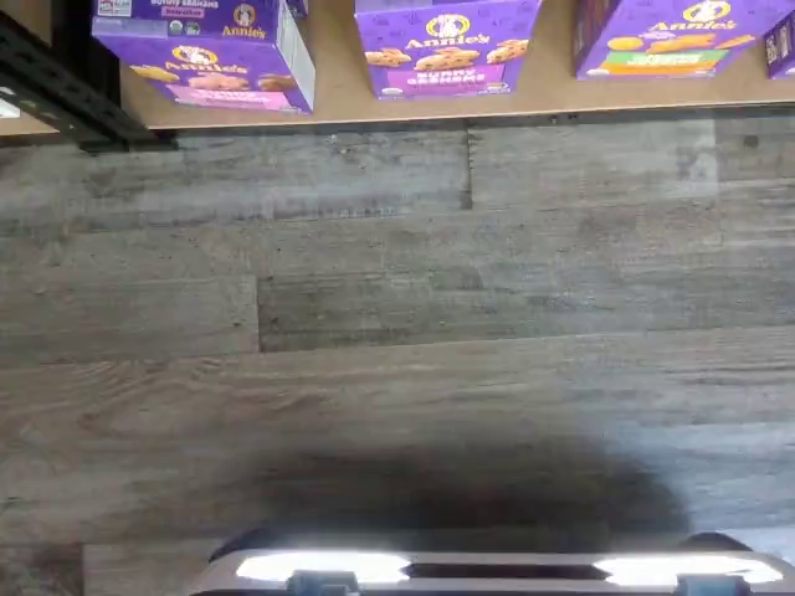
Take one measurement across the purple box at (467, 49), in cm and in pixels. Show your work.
Actual size ~ 13.8 cm
Opposite edges: (364, 49), (527, 49)
Size in the image = 527 - 364 = 163 px
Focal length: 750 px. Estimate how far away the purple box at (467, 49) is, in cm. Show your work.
Depth = focal length * actual size / size in the image = 750 * 13.8 / 163 = 63.5 cm
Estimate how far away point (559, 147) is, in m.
0.817
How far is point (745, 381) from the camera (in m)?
0.798
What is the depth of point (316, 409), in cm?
81.2
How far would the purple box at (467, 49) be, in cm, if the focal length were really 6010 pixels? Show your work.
Depth = focal length * actual size / size in the image = 6010 * 13.8 / 163 = 508.8 cm
